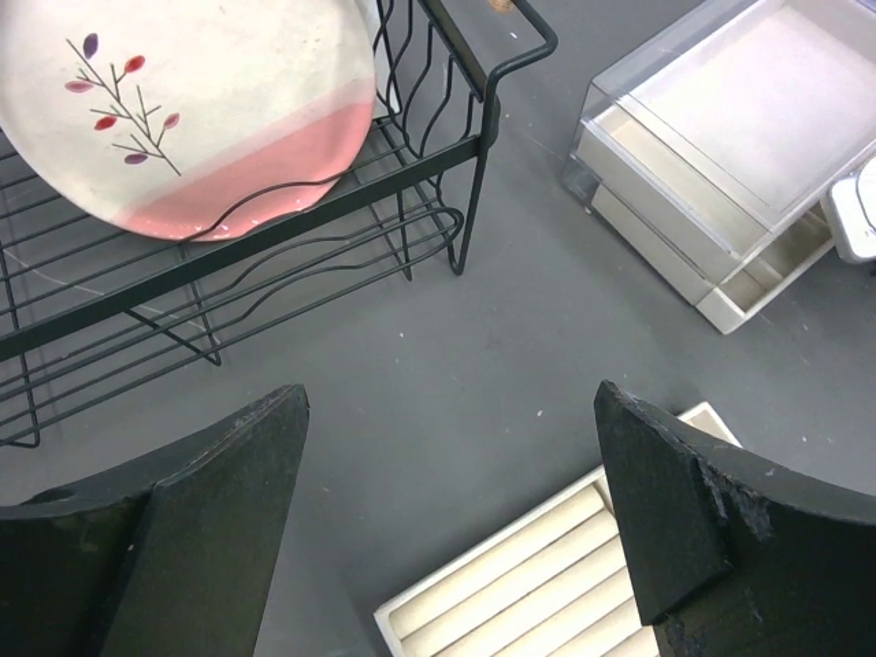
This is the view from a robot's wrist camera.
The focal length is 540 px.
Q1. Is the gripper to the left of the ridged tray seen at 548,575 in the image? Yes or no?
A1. Yes.

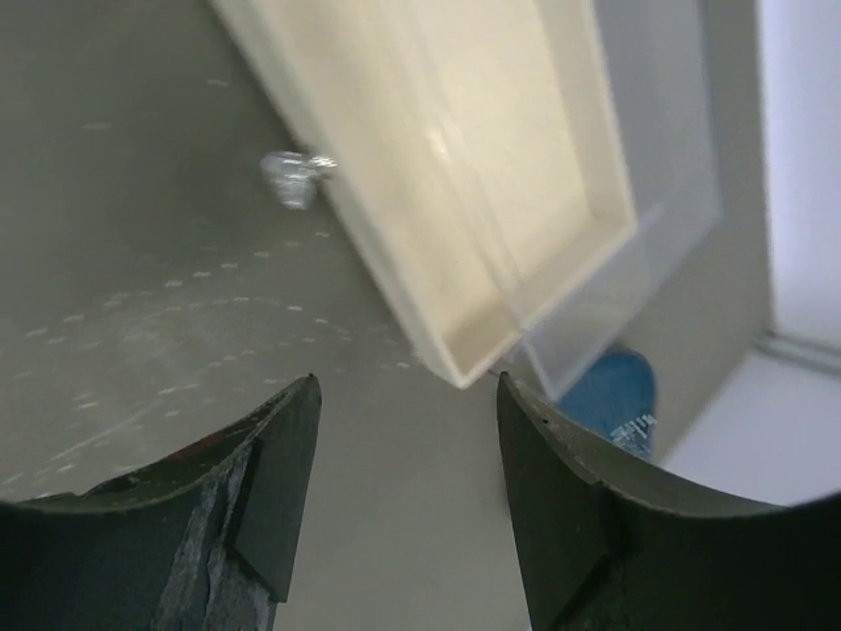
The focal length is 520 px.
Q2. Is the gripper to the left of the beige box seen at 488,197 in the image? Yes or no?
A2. Yes.

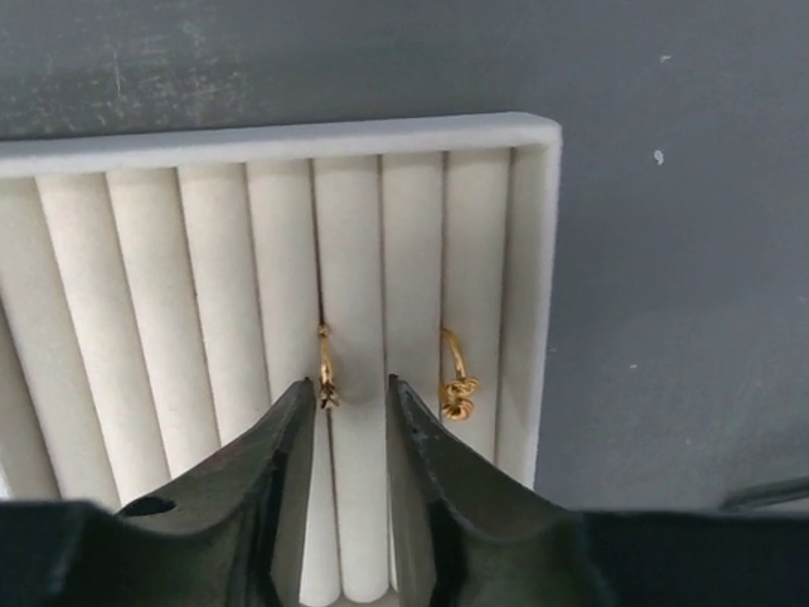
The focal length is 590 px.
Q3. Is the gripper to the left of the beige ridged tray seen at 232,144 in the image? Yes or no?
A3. No.

